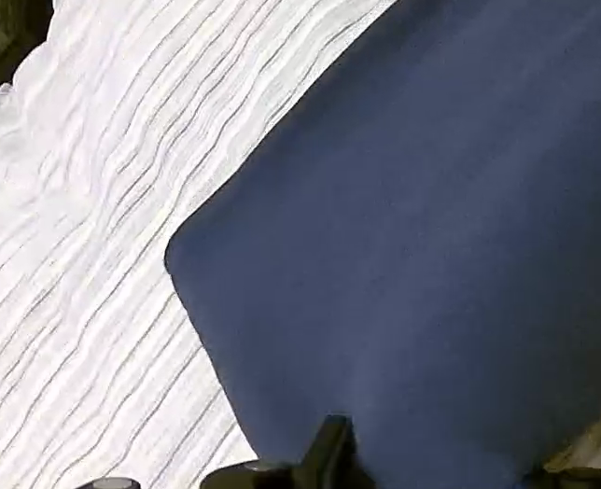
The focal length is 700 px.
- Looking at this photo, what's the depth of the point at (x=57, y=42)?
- Its depth is about 0.512 metres.
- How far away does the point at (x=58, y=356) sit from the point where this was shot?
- Depth: 0.366 metres.
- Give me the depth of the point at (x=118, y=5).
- Maybe 0.458 metres.
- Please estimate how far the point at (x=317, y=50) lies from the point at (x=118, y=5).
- Somewhere around 0.214 metres.
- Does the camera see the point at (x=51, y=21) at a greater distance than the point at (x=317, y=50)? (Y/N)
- Y
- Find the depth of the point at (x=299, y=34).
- 0.324 metres or so.
